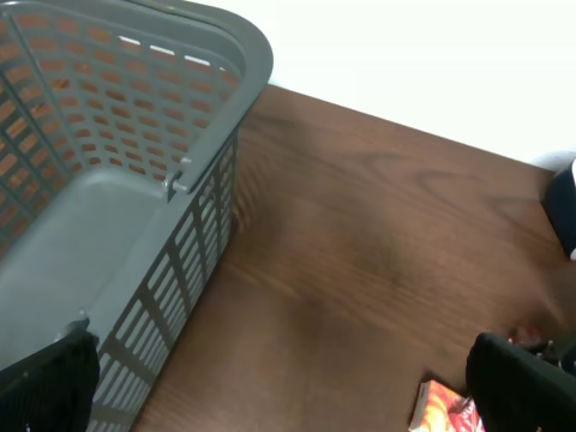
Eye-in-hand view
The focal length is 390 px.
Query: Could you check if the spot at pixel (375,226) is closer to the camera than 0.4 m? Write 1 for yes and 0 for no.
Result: 0
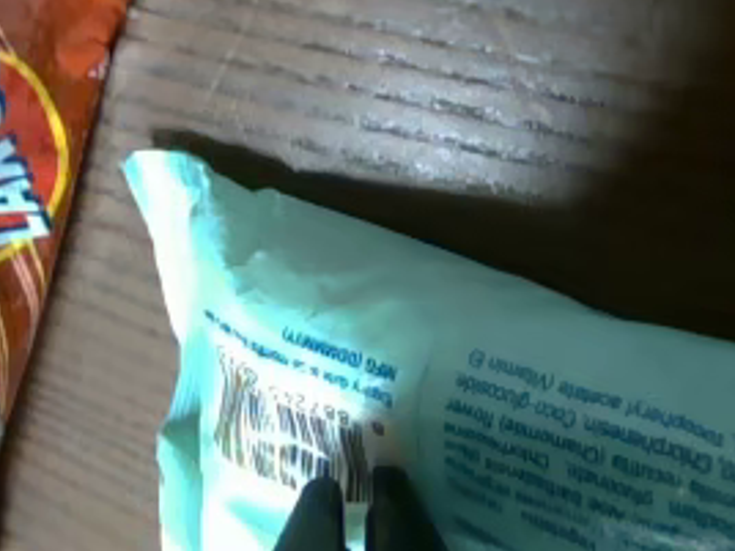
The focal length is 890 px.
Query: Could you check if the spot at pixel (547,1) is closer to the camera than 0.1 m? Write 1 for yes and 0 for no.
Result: 1
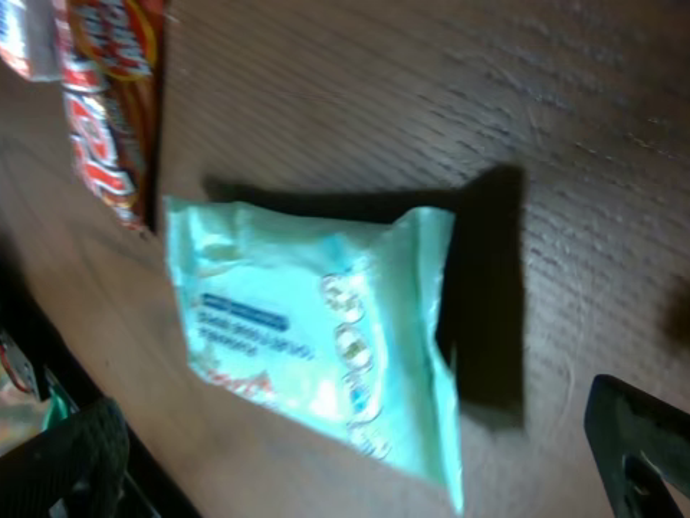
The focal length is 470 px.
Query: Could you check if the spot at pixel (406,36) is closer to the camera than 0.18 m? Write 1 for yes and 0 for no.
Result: 1
